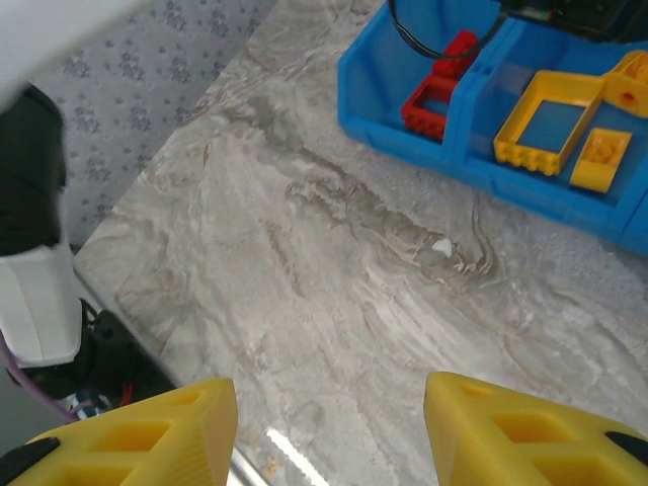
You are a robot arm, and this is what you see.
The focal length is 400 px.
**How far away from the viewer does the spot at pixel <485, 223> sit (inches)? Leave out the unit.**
15.9

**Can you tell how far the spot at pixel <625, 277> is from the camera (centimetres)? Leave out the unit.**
33.4

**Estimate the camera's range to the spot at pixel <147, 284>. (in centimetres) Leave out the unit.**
56.2

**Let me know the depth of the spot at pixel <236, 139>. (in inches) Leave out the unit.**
24.2

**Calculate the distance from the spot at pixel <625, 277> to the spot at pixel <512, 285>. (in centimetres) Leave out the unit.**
8.8

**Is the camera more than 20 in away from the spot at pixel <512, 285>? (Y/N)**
N.

